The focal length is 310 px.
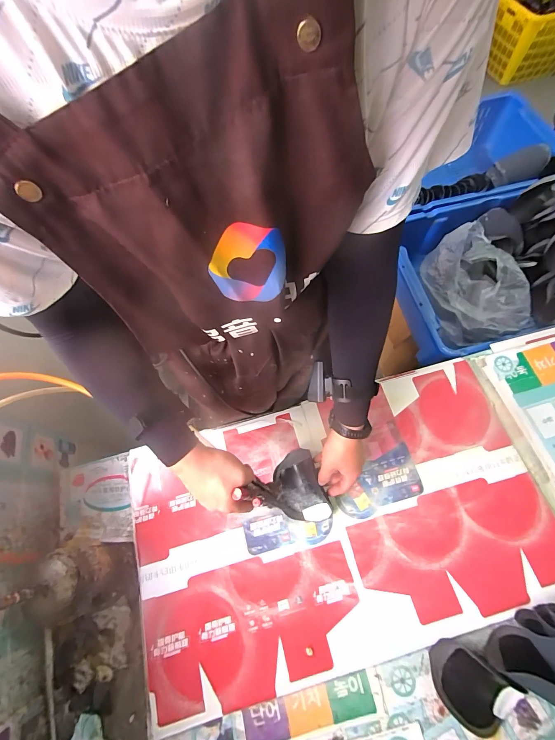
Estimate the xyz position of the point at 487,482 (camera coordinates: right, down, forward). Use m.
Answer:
(0.424, 0.228, 0.619)

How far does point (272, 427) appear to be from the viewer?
0.676 meters

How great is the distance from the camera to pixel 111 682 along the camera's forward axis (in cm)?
54.7

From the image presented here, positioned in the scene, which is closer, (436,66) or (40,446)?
(436,66)

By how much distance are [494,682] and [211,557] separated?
50.9 centimetres

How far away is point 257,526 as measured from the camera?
61.4 cm

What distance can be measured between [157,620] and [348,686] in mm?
359

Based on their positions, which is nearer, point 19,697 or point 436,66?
point 436,66

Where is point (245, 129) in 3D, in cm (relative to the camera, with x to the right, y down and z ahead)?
(-2.0, -15.2, 19.4)

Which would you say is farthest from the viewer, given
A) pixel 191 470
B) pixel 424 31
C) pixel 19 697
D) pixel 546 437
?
pixel 546 437

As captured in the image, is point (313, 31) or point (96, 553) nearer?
point (313, 31)

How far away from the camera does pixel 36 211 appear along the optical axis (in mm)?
193

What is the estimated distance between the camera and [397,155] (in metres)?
0.262

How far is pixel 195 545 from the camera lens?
61.0 cm

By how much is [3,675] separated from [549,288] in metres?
1.506

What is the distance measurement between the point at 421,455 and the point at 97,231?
0.677 meters

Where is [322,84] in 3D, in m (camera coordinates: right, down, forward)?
(0.026, -0.169, 0.181)

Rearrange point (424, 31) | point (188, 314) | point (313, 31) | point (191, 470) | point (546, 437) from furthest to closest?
point (546, 437)
point (191, 470)
point (188, 314)
point (424, 31)
point (313, 31)

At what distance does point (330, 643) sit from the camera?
0.540m

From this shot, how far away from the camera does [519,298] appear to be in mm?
814

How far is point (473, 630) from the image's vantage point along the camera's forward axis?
53.6cm

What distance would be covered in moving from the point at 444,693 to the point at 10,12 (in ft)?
2.873

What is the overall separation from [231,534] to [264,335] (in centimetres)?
42.6
